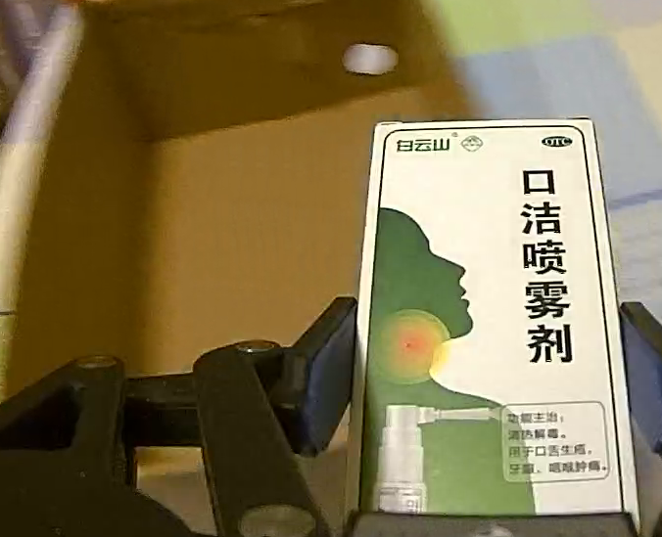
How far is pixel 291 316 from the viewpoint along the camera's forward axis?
41.7 cm

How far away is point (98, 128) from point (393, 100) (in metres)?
0.211

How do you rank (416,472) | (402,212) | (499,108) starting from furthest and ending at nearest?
(499,108)
(402,212)
(416,472)

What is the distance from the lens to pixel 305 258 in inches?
17.40

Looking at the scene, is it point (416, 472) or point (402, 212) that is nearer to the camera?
point (416, 472)

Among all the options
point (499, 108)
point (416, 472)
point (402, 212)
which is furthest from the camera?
point (499, 108)

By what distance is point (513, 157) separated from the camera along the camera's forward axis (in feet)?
0.520

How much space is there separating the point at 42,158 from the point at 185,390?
0.914 feet

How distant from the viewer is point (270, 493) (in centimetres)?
7.3

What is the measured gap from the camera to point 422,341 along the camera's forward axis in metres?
0.139

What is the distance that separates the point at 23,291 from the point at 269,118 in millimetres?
274

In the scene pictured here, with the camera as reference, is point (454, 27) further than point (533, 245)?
Yes

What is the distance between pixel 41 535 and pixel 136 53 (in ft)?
1.494

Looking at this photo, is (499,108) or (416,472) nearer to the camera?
(416,472)

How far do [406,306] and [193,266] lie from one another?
0.328 m

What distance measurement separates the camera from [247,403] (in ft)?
0.300

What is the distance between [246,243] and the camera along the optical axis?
459 millimetres

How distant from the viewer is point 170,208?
490 mm

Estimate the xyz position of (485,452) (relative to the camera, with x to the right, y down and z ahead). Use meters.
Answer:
(0.026, 0.033, 0.126)

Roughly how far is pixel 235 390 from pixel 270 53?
1.386ft

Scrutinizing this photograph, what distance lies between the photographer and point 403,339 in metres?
0.140

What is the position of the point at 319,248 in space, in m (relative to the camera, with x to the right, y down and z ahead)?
(-0.007, -0.012, 0.444)

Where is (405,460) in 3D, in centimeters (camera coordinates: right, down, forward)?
(1.2, 3.5, 12.8)
